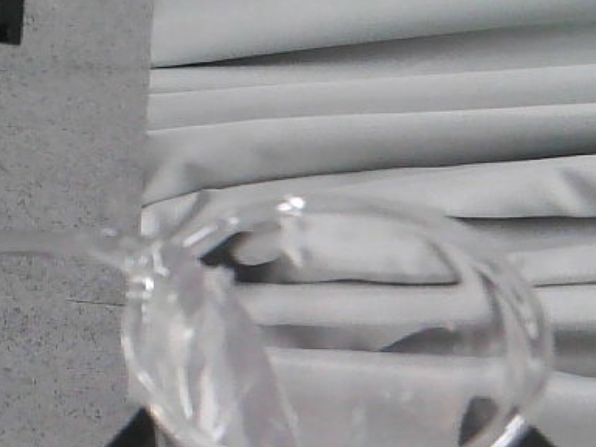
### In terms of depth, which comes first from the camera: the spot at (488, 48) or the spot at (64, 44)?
the spot at (64, 44)

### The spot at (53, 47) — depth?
around 20.5 inches

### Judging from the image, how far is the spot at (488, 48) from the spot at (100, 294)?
around 14.2 inches

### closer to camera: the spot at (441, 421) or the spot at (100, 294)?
the spot at (441, 421)

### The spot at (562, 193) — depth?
around 21.5 inches

